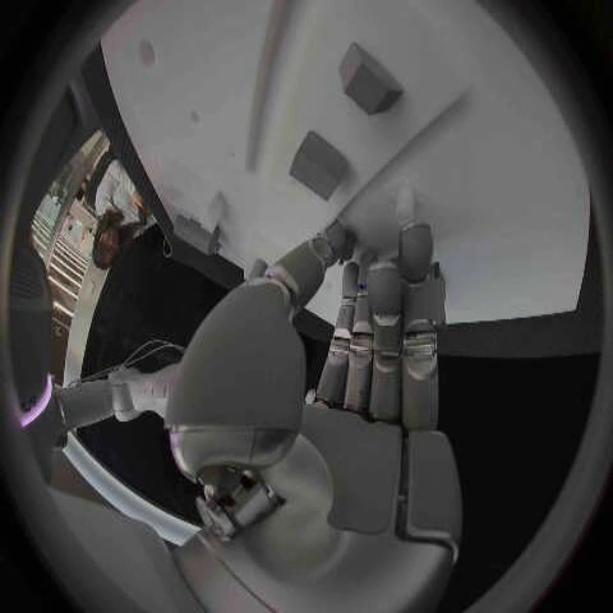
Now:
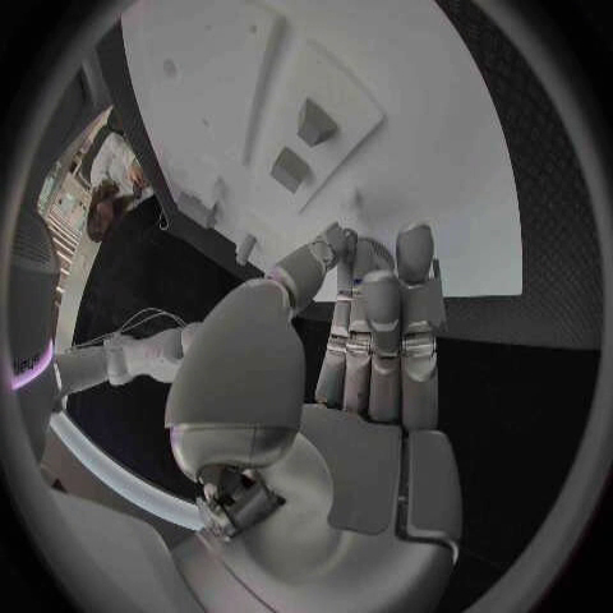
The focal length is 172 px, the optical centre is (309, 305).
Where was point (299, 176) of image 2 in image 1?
[336, 173]
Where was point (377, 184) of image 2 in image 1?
[442, 185]
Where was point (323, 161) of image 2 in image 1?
[374, 148]
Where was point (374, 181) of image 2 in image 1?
[439, 182]
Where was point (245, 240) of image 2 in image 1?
[255, 265]
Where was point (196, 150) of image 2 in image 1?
[187, 158]
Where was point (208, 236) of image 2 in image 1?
[214, 262]
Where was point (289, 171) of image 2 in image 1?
[321, 165]
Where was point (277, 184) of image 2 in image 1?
[300, 189]
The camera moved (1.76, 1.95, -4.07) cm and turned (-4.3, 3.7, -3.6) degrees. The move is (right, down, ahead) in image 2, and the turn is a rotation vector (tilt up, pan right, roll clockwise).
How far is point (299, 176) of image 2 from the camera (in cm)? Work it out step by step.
In image 1: (336, 173)
Lens distortion: too large to triangulate
Estimated depth ≈ 10.4 cm
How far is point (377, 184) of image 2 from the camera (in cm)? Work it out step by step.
In image 1: (442, 185)
Lens distortion: too large to triangulate
Estimated depth ≈ 10.3 cm
